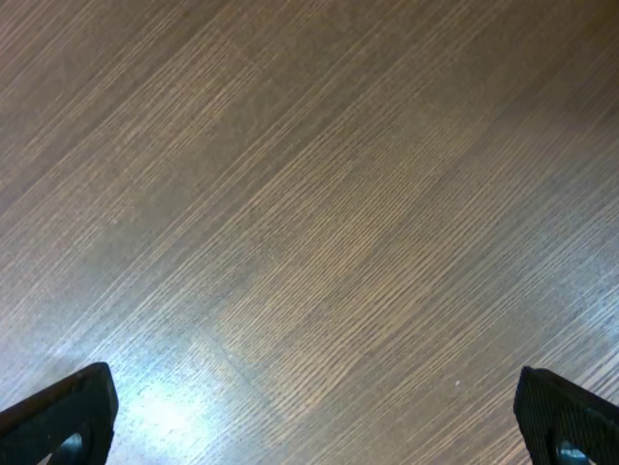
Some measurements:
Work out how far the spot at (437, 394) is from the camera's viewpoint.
29.7 cm.

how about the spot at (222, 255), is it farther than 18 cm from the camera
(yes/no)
Yes.

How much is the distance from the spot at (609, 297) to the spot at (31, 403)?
33.1 cm.

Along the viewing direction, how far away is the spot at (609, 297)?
28.1 cm.

